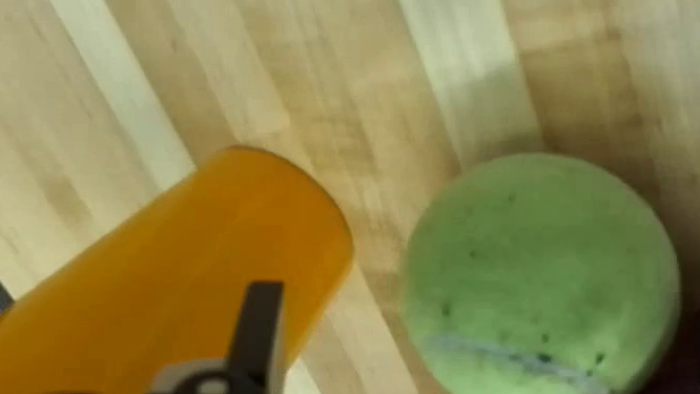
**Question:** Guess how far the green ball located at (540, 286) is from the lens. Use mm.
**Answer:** 154 mm

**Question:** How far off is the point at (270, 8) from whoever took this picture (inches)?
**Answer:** 8.6 in

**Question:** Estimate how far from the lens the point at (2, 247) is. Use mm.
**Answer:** 400 mm

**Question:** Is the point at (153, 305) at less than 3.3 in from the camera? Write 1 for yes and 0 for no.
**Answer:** 0

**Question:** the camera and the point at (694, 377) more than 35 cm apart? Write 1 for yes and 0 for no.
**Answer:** 0

